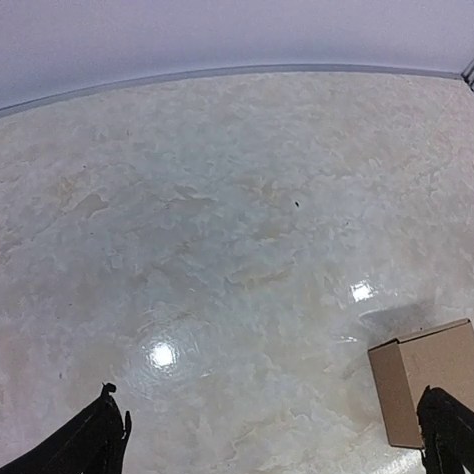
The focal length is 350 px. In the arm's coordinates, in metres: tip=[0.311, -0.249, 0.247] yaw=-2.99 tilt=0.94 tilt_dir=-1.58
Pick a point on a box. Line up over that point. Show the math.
Box: pixel (441, 355)
Where the gripper would land: (215, 408)
Error right in the image ~ 0.212 m
Error up in the image ~ 0.036 m
Image right, in the arm's axes = (cos(yaw), sin(yaw)) = (cos(-2.99), sin(-2.99)) = (-0.989, -0.151)
Image up, in the arm's axes = (-sin(yaw), cos(yaw)) = (0.151, -0.989)
Move = error right * image right + error up * image up = 0.212 * (-0.989, -0.151) + 0.036 * (0.151, -0.989) = (-0.204, -0.068) m
Target = tip + move = (0.311, -0.249) + (-0.204, -0.068) = (0.107, -0.317) m
Distance to move = sqrt((-0.204)**2 + (-0.068)**2) = 0.215 m
Lined up before moving (within 0.02 m)? 0.215 >= 0.02, so no
